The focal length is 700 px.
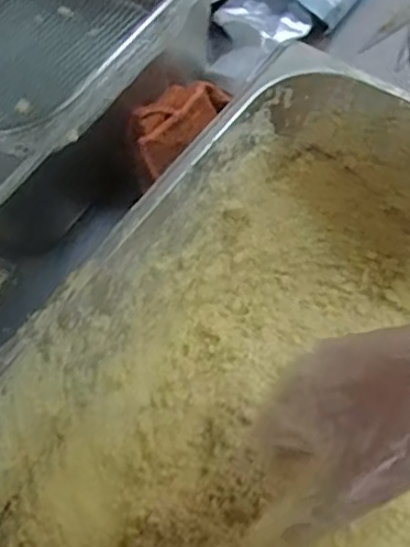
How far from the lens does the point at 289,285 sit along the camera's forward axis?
1.769ft

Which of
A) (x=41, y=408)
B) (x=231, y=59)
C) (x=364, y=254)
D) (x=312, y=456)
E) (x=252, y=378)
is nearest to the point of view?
(x=312, y=456)

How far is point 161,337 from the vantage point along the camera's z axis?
0.513 m

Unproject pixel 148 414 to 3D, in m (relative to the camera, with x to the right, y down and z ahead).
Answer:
(-0.037, 0.094, 0.494)

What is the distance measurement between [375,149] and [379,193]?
42 millimetres

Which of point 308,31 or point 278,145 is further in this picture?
point 308,31

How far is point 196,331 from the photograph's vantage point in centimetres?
51.6

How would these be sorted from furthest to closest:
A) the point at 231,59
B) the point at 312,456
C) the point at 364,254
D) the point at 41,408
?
the point at 231,59, the point at 364,254, the point at 41,408, the point at 312,456

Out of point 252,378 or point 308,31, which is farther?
point 308,31

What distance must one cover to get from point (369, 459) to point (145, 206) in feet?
0.666

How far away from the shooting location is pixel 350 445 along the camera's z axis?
1.070 ft

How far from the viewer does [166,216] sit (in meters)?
0.450

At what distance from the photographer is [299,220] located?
21.29 inches

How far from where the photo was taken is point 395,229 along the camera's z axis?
54.1 centimetres

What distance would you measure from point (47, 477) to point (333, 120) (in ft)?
1.013

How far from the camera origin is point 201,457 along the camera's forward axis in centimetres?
46.7

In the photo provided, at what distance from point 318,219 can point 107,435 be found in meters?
0.219

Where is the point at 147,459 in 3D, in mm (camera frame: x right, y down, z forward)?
(-36, 119, 472)

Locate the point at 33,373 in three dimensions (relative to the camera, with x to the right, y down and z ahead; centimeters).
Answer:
(-9.5, 5.5, 41.0)

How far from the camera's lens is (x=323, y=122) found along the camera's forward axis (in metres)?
0.513

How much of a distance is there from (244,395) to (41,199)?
0.773ft

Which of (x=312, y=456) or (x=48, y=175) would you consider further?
(x=48, y=175)

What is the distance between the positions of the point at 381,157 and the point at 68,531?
32.6 cm
